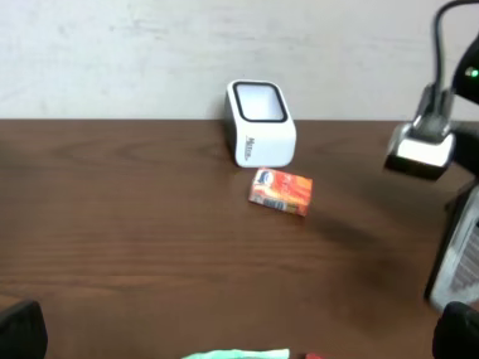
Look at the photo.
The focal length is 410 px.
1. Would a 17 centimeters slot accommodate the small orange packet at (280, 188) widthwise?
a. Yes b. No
a
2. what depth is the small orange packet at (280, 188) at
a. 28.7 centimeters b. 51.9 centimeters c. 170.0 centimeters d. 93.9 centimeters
b
